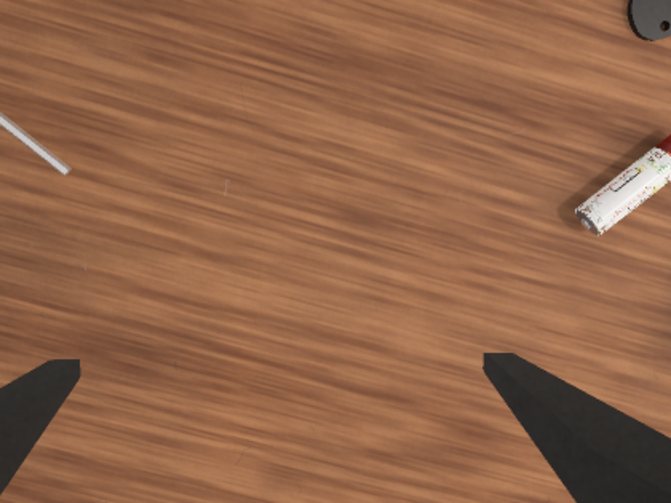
Along the camera's viewing axis, point x=80, y=184 is 10.3in out.
The distance between the lens and the battery located at x=638, y=182 is 10.5in.
The z-distance from the camera to point x=318, y=310 is 11.0in.
From the look of it, the key located at x=655, y=5 is 10.5in from the camera.
The distance from the key located at x=655, y=5 to the battery located at x=638, y=182 is 2.8in.
The distance from the camera to point x=106, y=486 is 11.3in.
The distance from point x=318, y=310 to point x=409, y=152 is 3.0in.
